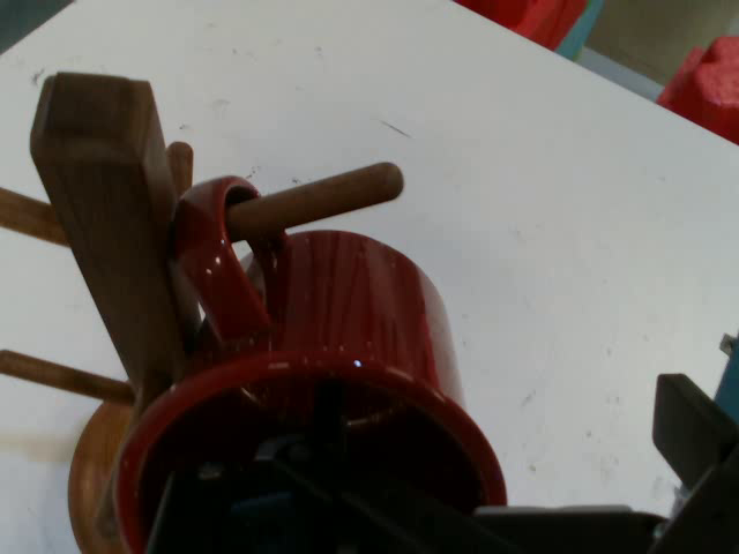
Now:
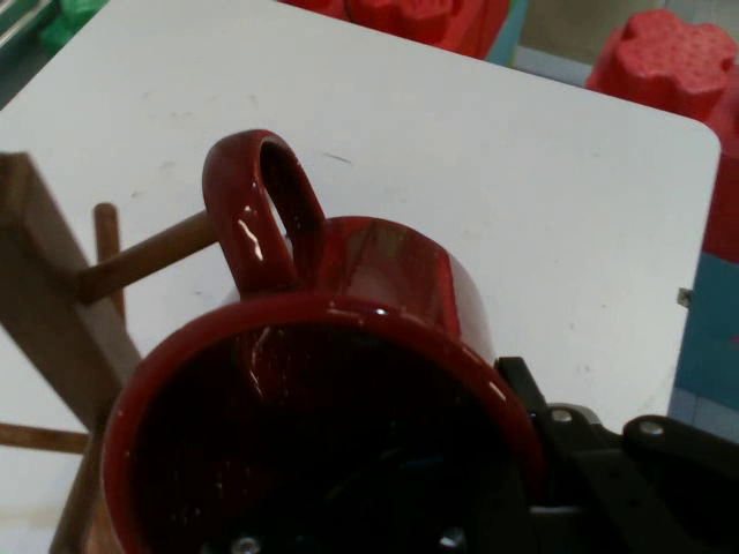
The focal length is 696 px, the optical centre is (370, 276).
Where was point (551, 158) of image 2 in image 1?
[614, 171]
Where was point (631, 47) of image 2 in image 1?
[711, 71]
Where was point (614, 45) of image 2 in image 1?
[694, 66]
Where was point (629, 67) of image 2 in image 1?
[706, 92]
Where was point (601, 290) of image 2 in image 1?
[642, 317]
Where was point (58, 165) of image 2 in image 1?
hidden
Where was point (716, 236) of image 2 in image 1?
out of view
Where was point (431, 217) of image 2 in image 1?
[482, 209]
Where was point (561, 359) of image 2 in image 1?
[591, 381]
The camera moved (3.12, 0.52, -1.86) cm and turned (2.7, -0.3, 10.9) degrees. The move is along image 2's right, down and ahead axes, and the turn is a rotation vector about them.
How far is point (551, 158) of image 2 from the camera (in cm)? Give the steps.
Match in image 1: (614, 171)
Lens distortion: small
Corrected for the turn = (614, 171) rotated by (-2.7, 0.3, -10.9) degrees = (595, 160)
Disparity in x = 595 - 551 = 44 px
Pixels from centre = 595 - 370 = 225 px
Depth = (focal length * move right - pixels from centre * move ahead) / disparity = (696 * 3.12 - 225 * (-1.86)) / 44 = (2171.52 - (-418.5)) / 44 = 2590.02 / 44 = 58.9 cm
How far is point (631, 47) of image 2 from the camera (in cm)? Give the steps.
Match in image 1: (711, 71)
Lens distortion: small
Corrected for the turn = (711, 71) rotated by (-2.7, 0.3, -10.9) degrees = (669, 46)
Disparity in x = 669 - 631 = 38 px
Pixels from centre = 669 - 370 = 299 px
Depth = (focal length * move right - pixels from centre * move ahead) / disparity = (696 * 3.12 - 299 * (-1.86)) / 38 = (2171.52 - (-556.14)) / 38 = 2727.66 / 38 = 71.8 cm
